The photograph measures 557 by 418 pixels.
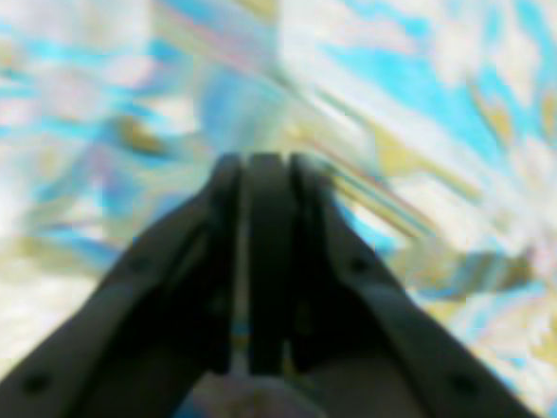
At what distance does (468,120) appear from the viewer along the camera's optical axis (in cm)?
14.9

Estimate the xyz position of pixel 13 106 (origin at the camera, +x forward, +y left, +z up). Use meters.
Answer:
(0.152, 0.079, 0.031)

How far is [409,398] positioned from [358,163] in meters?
0.098

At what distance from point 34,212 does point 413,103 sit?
0.119 metres

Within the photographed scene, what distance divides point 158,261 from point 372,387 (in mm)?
40

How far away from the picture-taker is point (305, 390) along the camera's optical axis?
16.7 cm

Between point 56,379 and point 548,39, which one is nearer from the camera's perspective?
point 56,379

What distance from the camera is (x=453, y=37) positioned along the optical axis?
0.145 meters

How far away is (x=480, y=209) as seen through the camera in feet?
0.505

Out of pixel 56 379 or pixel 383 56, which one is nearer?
pixel 56 379

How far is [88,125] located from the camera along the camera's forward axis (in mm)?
153

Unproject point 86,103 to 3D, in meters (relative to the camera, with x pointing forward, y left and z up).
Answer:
(0.152, 0.057, 0.031)

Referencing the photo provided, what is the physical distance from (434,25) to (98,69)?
0.097 meters

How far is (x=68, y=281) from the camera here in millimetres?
163

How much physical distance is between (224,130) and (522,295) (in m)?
0.103

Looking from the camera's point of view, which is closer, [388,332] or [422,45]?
[388,332]

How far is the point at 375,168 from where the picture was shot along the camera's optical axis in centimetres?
15.3

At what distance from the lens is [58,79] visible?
0.151 meters

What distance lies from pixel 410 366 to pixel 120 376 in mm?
38

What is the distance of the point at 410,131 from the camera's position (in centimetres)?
15.0

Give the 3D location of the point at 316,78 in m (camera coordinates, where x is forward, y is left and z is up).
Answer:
(0.149, -0.011, 0.037)
